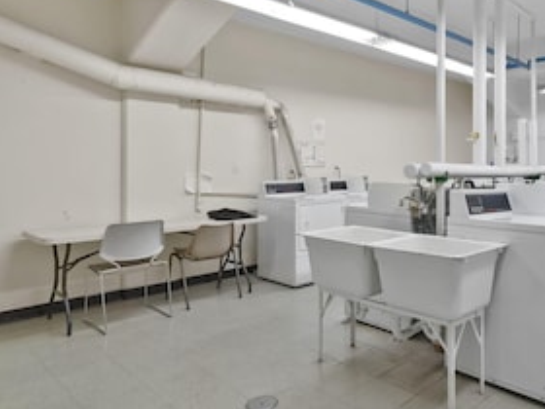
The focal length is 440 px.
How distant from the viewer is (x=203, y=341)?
11.7ft

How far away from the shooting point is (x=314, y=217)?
4813 millimetres

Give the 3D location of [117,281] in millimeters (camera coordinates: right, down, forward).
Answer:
(-1340, 709, 4929)

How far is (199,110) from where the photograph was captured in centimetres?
511

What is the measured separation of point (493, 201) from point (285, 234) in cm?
265

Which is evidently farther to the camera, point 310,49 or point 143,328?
point 310,49

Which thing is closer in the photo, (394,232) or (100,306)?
(394,232)

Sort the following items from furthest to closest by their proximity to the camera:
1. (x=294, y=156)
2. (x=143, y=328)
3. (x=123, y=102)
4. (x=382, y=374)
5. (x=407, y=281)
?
(x=294, y=156) → (x=123, y=102) → (x=143, y=328) → (x=382, y=374) → (x=407, y=281)

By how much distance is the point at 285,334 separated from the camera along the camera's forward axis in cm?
354

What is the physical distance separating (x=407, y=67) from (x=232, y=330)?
5043mm

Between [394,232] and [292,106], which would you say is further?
[292,106]

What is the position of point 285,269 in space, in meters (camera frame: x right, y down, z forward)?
(0.22, 0.68, 4.92)

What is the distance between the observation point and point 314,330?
139 inches

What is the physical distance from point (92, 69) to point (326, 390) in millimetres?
3378

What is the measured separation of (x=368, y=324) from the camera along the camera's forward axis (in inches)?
138

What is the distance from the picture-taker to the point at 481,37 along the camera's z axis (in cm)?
311

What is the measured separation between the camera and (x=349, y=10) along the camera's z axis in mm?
4932

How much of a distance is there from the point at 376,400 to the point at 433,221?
1111mm

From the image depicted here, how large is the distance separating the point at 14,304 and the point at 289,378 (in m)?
2.72

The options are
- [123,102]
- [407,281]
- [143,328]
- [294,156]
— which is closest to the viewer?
[407,281]

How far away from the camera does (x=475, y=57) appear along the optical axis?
3.22m

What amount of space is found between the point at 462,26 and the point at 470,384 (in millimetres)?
4434

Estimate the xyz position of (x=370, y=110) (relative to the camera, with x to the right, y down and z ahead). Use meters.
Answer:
(1.53, -1.43, 6.42)
